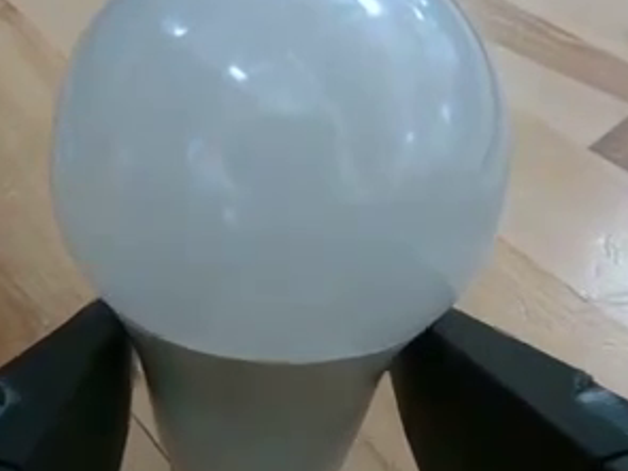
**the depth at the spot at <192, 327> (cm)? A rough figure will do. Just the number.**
7

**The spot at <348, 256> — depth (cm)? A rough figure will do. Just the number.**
7

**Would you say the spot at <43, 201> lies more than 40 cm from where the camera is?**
No.

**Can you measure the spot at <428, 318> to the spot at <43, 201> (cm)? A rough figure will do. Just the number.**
13

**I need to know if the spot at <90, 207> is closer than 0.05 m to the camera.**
No.

